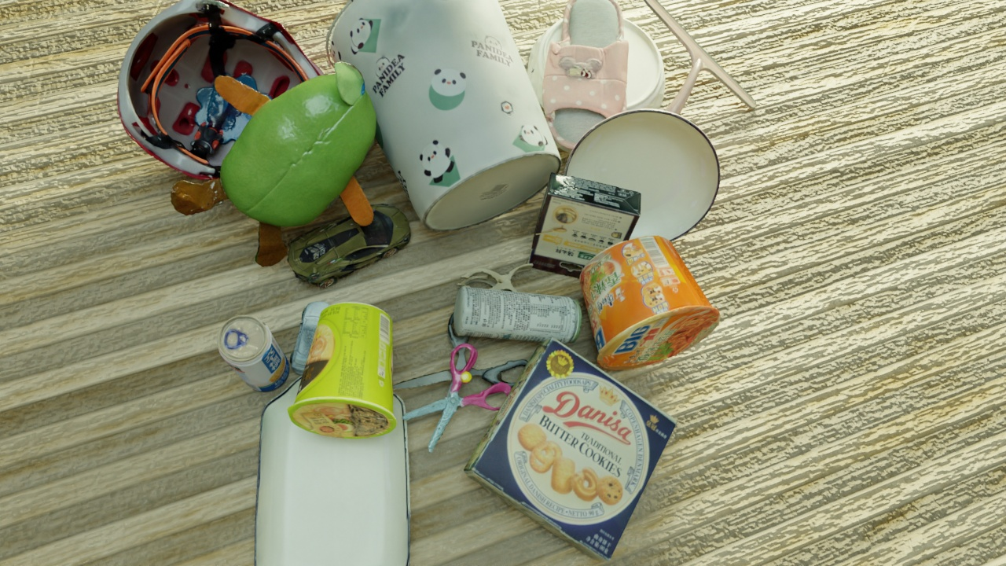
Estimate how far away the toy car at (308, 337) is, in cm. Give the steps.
Edges: (319, 301), (292, 370)
Physical size parallel to the image plane ≈ 8.7 cm
Apparent size = √((319 − 292)² + (370 − 301)²) = 74 px
Focal length ≈ 720 px
Distance from the camera = focal length × physical size / apparent size = 720 × 8.7 / 74 = 84.6 cm
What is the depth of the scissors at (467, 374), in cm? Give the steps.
Edges: (451, 317), (429, 451)
Physical size parallel to the image plane ≈ 16.0 cm
Apparent size = √((451 − 429)² + (451 − 317)²) = 136 px
Distance from the camera = focal length × physical size / apparent size = 720 × 16.0 / 136 = 84.7 cm
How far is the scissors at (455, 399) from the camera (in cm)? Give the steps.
Edges: (430, 452), (505, 382)
Physical size parallel to the image plane ≈ 11.7 cm
Apparent size = √((505 − 430)² + (452 − 382)²) = 103 px
Distance from the camera = focal length × physical size / apparent size = 720 × 11.7 / 103 = 81.8 cm
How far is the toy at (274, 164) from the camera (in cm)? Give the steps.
Edges: (174, 205), (371, 205)
Physical size parallel to the image plane ≈ 22.1 cm
Apparent size = 371 − 174 = 197 px
Distance from the camera = focal length × physical size / apparent size = 720 × 22.1 / 197 = 80.8 cm
